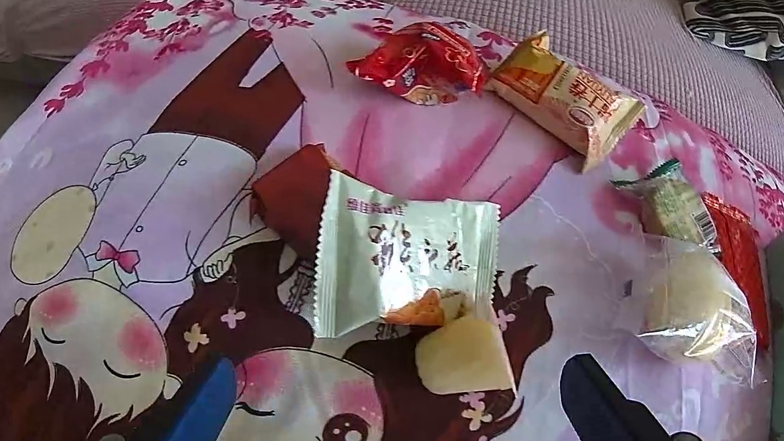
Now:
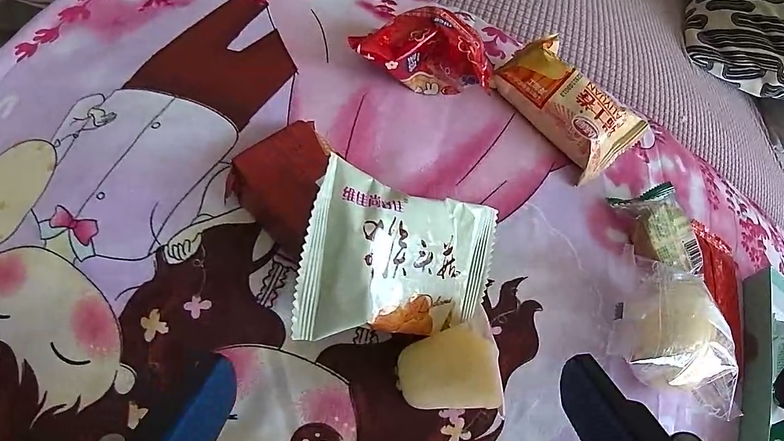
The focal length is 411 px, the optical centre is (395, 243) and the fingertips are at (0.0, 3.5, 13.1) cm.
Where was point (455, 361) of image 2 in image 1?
[463, 348]
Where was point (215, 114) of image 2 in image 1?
[234, 146]
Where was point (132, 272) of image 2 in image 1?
[173, 292]
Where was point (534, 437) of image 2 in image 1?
[555, 417]
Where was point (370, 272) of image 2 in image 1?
[378, 272]
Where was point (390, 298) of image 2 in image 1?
[400, 294]
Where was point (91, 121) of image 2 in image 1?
[123, 164]
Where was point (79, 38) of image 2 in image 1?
[103, 90]
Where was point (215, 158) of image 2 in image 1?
[238, 186]
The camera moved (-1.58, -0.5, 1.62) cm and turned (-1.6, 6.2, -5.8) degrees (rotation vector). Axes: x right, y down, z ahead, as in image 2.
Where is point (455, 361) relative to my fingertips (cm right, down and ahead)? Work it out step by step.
Same point in image 1: (463, 348)
Lens distortion: small
Corrected for the turn = (463, 348) rotated by (1.6, -6.2, 5.8) degrees = (408, 339)
Parallax in x = 408 - 455 = -47 px
Pixels from centre = 408 - 395 = 13 px
Depth = (focal length * move right - pixels from centre * move ahead) / parallax = (411 * (-1.58) - 13 * 1.62) / (-47) = (-649.38 - 21.06) / (-47) = -670.44 / (-47) = 14.3 cm
Right of the camera ≈ 2.2 cm
Down from the camera ≈ 4.3 cm
From the fingertips = (right, down, depth) - fingertips = (2.2, 4.3, 14.3) - (0.0, 3.5, 13.1) = (2.2, 0.8, 1.2) cm
Would closing now pinch that exact spot? maybe
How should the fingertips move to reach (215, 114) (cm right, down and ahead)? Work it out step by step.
Same point in image 1: (234, 146)
Lens distortion: too large to triangulate
Depth by eye ≈ 18.2 cm
Right of the camera ≈ -8.9 cm
Down from the camera ≈ -6.4 cm
From the fingertips = (right, down, depth) - fingertips = (-8.9, -6.4, 18.2) - (0.0, 3.5, 13.1) = (-8.9, -9.9, 5.1) cm
Would closing now pinch that exact spot? no
